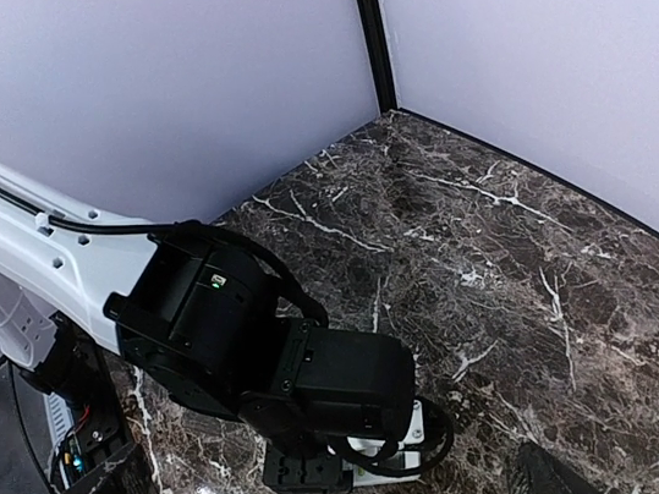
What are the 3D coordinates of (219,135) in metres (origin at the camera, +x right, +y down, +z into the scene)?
(-0.190, -0.195, 0.693)

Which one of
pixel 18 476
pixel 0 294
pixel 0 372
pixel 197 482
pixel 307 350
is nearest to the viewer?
pixel 307 350

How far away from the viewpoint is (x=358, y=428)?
0.710 feet

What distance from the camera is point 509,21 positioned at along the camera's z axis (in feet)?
1.72

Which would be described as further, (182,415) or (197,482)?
(182,415)

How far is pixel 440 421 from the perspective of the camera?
314 millimetres

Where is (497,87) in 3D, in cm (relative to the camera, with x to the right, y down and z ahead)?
(27.6, -26.5, 62.2)

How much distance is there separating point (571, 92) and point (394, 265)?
365 mm

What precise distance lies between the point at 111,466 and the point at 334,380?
0.464 ft

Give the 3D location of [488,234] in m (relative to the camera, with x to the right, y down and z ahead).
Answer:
(0.219, -0.018, 0.550)

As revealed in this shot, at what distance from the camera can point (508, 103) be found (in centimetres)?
62.5

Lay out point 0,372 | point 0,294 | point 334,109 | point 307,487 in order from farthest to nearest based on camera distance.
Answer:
point 334,109 → point 0,372 → point 0,294 → point 307,487

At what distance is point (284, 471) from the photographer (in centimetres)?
29.6

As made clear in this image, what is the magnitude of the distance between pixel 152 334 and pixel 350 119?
2.489ft

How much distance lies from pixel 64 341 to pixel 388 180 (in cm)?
53.5

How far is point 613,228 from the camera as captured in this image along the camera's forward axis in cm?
50.2

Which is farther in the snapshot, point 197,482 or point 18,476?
point 18,476

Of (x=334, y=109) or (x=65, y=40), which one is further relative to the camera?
(x=334, y=109)

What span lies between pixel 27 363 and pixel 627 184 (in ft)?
2.70

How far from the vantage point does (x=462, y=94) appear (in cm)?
69.9

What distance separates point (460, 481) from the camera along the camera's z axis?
0.35 metres

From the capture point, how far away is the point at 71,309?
0.18m

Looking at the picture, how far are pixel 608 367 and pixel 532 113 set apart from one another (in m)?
0.41
